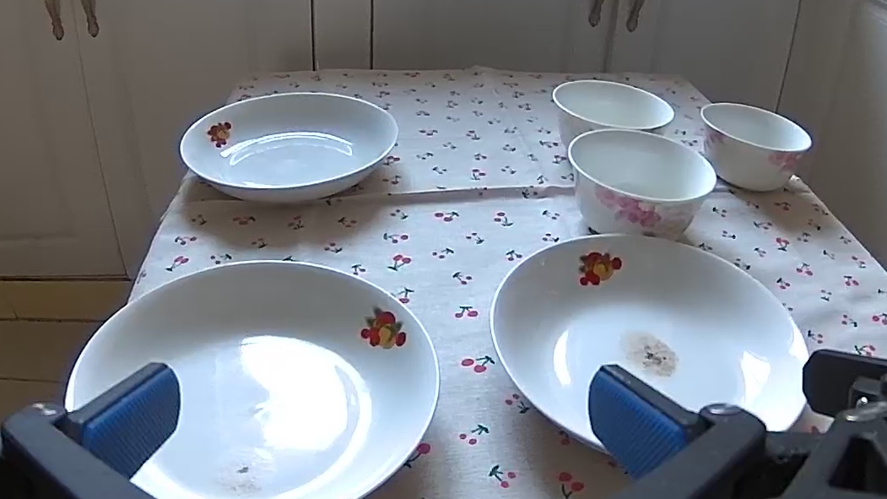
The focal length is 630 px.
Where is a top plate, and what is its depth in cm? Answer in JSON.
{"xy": [287, 147], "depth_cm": 56.9}
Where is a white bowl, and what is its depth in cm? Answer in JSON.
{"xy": [755, 151], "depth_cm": 46.8}
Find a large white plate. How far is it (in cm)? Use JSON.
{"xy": [699, 330], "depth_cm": 34.5}
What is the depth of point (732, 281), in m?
0.351
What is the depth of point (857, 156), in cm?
81.1
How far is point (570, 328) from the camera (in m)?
0.358
